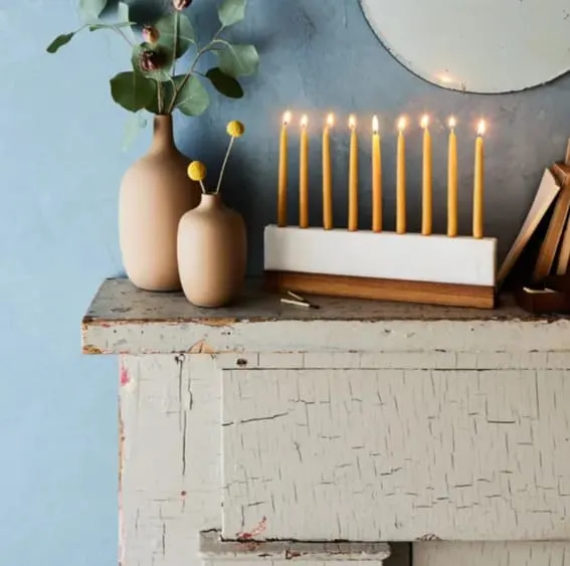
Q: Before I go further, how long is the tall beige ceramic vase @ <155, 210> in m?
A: approx. 0.23 m
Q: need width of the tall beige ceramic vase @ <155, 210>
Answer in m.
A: approx. 0.10 m
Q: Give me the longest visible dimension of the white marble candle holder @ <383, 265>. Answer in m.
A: approx. 0.30 m
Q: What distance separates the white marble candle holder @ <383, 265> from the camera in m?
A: approx. 1.98 m
